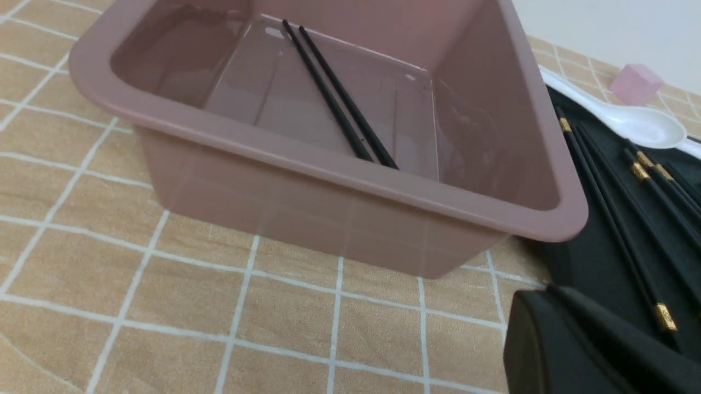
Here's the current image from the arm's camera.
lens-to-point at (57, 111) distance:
0.29 metres
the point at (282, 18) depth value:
0.42 metres
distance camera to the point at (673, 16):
0.57 metres
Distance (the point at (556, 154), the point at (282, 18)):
0.27 metres
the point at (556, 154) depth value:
0.26 metres
